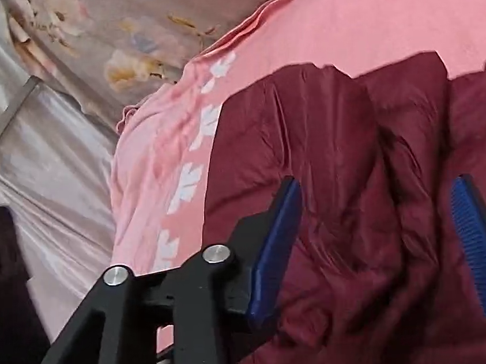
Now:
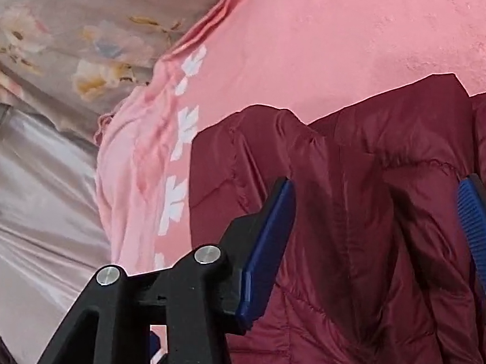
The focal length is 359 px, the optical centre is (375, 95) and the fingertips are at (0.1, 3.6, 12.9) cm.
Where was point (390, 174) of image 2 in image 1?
[379, 116]
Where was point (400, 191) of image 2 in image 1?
[386, 128]
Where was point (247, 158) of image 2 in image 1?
[276, 103]
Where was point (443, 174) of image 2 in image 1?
[419, 114]
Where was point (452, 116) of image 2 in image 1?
[431, 80]
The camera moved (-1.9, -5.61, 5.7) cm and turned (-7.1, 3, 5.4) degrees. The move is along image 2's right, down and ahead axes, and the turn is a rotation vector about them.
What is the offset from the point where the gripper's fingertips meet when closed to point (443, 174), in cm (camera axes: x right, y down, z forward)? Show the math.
Match in image 1: (419, 114)
Lens distortion: small
Without the rotation = (419, 114) rotated by (7.1, -3, -5.4) degrees = (400, 66)
Parallax in y = 66 − 174 = -108 px
Pixels from centre = 66 − 95 = -29 px
Depth = (focal length × move down − pixels from centre × move ahead) ÷ parallax = (359 × (-5.61) − (-29) × 5.7) ÷ (-108) = (-2013.99 − (-165.3)) ÷ (-108) = -1848.69 ÷ (-108) = 17.1 cm
Right of the camera ≈ 3.3 cm
Down from the camera ≈ 3.9 cm
Offset = (right, down, depth) − fingertips = (3.3, 3.9, 17.1) − (0.1, 3.6, 12.9) = (3.2, 0.3, 4.2) cm
If I closed now, would that point be between the fingertips? no
